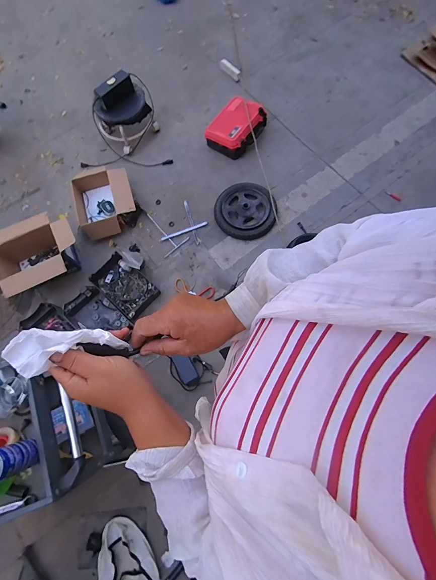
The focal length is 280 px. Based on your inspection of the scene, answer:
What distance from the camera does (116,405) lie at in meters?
0.313

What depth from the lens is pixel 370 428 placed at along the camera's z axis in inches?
7.53

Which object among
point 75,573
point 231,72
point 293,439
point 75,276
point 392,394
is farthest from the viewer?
point 231,72

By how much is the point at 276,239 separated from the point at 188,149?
0.869 meters

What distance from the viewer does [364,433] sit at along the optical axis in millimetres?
192

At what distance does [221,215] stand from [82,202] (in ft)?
2.807

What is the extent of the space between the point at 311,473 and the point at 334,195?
179.0 centimetres

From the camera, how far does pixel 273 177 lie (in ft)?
5.603

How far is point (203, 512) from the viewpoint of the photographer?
0.305 meters

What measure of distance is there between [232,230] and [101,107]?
1083mm

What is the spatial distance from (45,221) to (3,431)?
1096mm

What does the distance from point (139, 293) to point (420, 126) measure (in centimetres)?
213.3

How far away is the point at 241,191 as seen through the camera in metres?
1.643

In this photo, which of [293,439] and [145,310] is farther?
[145,310]

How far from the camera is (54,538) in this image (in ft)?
4.003

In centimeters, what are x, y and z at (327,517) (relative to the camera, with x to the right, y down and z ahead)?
(6.5, 13.5, 16.7)

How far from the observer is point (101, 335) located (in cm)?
31.7

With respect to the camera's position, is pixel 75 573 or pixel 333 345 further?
pixel 75 573

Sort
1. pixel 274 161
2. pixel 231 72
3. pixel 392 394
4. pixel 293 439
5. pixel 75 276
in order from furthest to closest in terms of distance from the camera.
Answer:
pixel 231 72
pixel 274 161
pixel 75 276
pixel 293 439
pixel 392 394

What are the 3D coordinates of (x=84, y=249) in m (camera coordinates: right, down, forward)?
(-0.771, -0.237, 1.628)

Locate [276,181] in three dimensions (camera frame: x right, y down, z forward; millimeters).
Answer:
(355, -657, 1711)

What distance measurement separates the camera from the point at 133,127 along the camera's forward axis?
1787 millimetres

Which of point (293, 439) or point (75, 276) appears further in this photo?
point (75, 276)
